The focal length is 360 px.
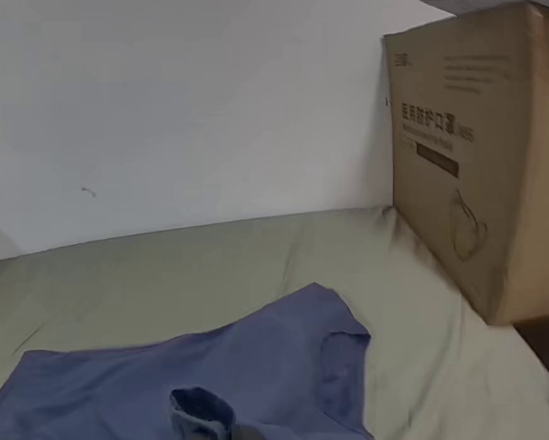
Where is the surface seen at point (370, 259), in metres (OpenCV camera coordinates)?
(0.212, 0.080, 0.769)

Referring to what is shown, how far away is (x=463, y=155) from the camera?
0.610 metres

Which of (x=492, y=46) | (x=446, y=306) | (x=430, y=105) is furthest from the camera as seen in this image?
(x=430, y=105)

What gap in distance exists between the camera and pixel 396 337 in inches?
20.58

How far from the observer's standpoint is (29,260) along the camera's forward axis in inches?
39.31

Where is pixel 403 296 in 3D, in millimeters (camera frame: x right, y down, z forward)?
(240, 133, 624)

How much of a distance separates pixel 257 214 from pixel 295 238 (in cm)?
21.7

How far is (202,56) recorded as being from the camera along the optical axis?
0.912m

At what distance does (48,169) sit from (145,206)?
1.166ft

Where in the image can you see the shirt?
(141, 420)

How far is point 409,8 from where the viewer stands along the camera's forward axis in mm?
874

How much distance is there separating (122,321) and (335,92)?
79.6 centimetres

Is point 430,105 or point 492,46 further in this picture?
point 430,105

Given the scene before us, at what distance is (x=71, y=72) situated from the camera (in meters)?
0.892

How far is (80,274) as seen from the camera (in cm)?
84.3

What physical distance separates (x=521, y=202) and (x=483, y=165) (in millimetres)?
113

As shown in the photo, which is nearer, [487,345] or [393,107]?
[487,345]

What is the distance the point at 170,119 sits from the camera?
97.0 centimetres
